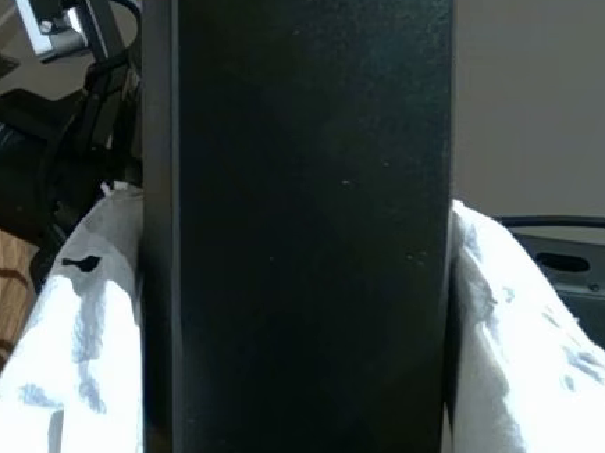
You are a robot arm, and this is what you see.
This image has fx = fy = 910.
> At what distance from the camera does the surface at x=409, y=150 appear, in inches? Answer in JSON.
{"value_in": 4.8}
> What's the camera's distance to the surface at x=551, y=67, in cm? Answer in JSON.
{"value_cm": 105.2}
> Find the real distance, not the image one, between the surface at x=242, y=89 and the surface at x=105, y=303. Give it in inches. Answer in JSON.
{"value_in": 1.3}
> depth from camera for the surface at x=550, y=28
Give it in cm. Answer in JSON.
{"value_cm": 105.6}
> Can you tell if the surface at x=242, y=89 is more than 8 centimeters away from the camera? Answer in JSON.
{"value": true}
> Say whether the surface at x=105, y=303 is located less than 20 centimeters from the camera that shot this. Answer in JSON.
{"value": true}
